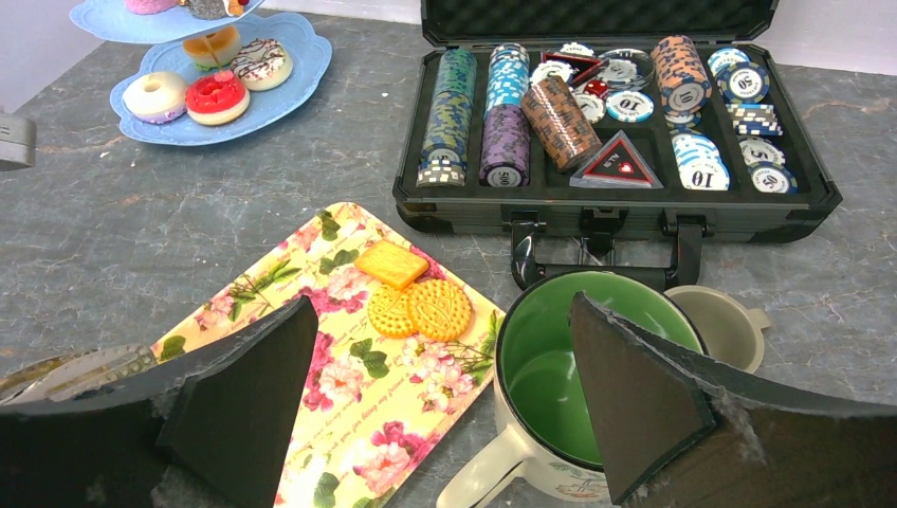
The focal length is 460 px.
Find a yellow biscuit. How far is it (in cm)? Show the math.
Location: (440, 311)
Edges: (408, 310), (471, 310)
Size in pixels = 471 − 408 = 63 px
True size ≈ 4.6 cm
Distance = focal length × true size ÷ size in pixels = 460 × 4.6 ÷ 63 = 33.6 cm
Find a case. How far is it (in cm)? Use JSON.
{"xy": [677, 214], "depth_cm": 33.8}
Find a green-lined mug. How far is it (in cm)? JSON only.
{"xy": [543, 449], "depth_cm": 20.0}
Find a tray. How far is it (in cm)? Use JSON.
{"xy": [378, 410], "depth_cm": 31.8}
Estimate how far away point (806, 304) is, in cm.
33.8
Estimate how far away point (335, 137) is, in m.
0.49
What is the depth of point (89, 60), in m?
0.63
